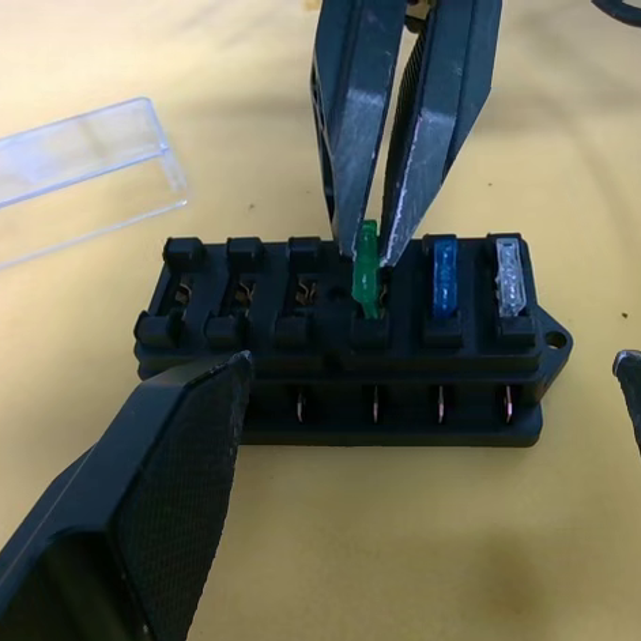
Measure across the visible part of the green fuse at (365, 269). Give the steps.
Real size ≈ 2.1 cm
Opposite edges: (365, 221), (365, 315)
Apparent size = 315 - 221 = 94 px
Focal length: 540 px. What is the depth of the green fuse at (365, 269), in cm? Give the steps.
Distance = focal length × real size / apparent size = 540 × 2.1 / 94 = 12.1 cm
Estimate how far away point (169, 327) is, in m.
0.122
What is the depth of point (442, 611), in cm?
11.1
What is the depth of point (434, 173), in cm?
10.5
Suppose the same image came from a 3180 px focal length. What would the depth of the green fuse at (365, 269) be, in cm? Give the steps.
Distance = focal length × real size / apparent size = 3180 × 2.1 / 94 = 71.0 cm
